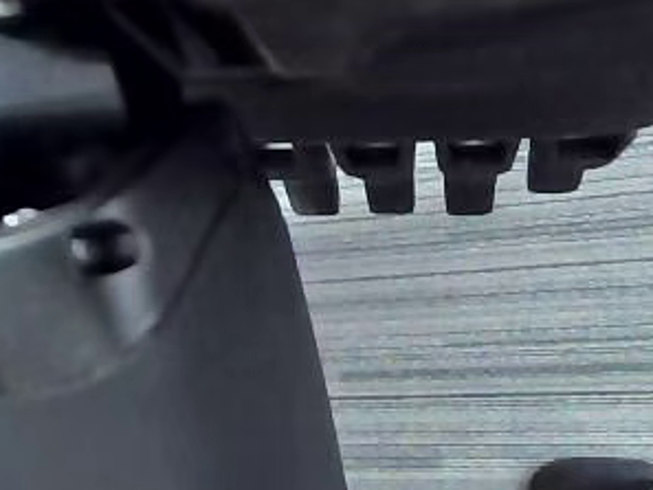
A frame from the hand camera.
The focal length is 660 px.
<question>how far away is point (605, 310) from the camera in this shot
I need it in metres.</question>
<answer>0.545 m.</answer>
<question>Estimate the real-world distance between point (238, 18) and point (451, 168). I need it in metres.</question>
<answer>0.050 m.</answer>
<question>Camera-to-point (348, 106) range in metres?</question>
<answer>0.064 m.</answer>
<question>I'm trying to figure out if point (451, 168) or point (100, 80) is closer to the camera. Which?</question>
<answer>Point (100, 80).</answer>
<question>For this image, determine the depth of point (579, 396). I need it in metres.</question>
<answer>0.535 m.</answer>
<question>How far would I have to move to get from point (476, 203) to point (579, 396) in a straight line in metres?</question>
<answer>0.475 m.</answer>
